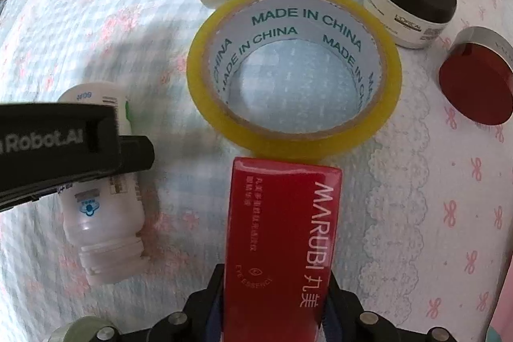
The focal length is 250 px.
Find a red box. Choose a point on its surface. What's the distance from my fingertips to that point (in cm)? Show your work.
Where the fingertips would meet: pixel (272, 275), depth ~ 12.9 cm
Red box: pixel (282, 223), depth ~ 8.9 cm
Ahead = object depth - fingertip depth = 8.9 - 12.9 = -4.0 cm
Right of the fingertips ~ 0.3 cm
Down from the fingertips ~ -3.1 cm
Distance = sqrt(ahead**2 + right**2 + down**2) = sqrt((-4.0)**2 + 0.3**2 + (-3.1)**2) = 5.1 cm
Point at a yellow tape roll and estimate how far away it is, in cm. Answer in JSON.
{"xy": [275, 13], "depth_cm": 9.6}
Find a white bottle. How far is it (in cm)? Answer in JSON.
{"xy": [103, 212], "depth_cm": 10.0}
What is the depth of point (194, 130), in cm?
12.1
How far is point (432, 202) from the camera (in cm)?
11.3
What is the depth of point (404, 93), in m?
0.110
